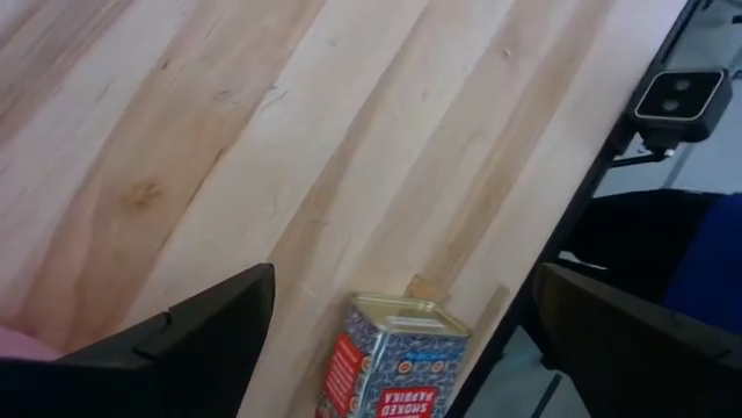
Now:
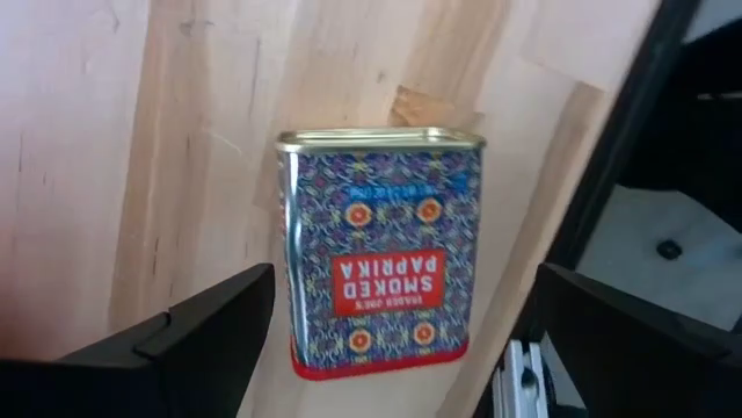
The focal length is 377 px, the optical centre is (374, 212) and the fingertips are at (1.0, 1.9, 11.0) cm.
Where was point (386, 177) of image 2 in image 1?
[426, 348]
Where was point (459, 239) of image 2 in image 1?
[446, 383]
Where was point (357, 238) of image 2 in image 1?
[399, 379]
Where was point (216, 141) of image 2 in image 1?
[305, 290]
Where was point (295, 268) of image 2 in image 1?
[364, 395]
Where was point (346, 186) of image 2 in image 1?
[406, 351]
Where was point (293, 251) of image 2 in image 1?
[367, 385]
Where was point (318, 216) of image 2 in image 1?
[386, 366]
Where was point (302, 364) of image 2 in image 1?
out of view
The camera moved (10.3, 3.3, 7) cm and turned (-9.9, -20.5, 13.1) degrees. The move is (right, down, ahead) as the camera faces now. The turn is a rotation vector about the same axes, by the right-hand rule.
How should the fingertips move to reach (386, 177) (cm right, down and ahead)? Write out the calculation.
In image 1: (426, 348)
Lens distortion: small
With the camera's turn undone = (426, 348) rotated by (9.9, 20.5, -13.1) degrees = (597, 258)
Shift in x = 597 − 386 = 211 px
Pixels from centre = 597 − 374 = 223 px
Depth = (focal length × move right − pixels from centre × move ahead) ÷ shift = (377 × 10.3 − 223 × 7) ÷ 211 = (3883.1 − 1561) ÷ 211 = 2322.1 ÷ 211 = 11.0 cm
Right of the camera = (x − centre x) × depth ÷ focal length = (386 − 374) × 11.0 ÷ 377 = 0.4 cm
Down from the camera = (y − centre y) × depth ÷ focal length = (177 − 212) × 11.0 ÷ 377 = -1.0 cm
Offset = (right, down, depth) − fingertips = (0.4, -1.0, 11.0) − (1.0, 1.9, 11.0) = (-0.6, -2.9, 0.0) cm
Between the fingers? no
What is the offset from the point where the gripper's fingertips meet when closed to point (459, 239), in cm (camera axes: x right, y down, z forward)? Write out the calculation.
In image 1: (446, 383)
Lens distortion: small
With the camera's turn undone = (446, 383) rotated by (9.9, 20.5, -13.1) degrees = (628, 291)
Shift in x = 628 − 459 = 169 px
Pixels from centre = 628 − 374 = 254 px
Depth = (focal length × move right − pixels from centre × move ahead) ÷ shift = (377 × 10.3 − 254 × 7) ÷ 169 = (3883.1 − 1778) ÷ 169 = 2105.1 ÷ 169 = 12.5 cm
Right of the camera = (x − centre x) × depth ÷ focal length = (459 − 374) × 12.5 ÷ 377 = 2.8 cm
Down from the camera = (y − centre y) × depth ÷ focal length = (239 − 212) × 12.5 ÷ 377 = 0.9 cm
Offset = (right, down, depth) − fingertips = (2.8, 0.9, 12.5) − (1.0, 1.9, 11.0) = (1.8, -1.0, 1.5) cm
Between the fingers? no
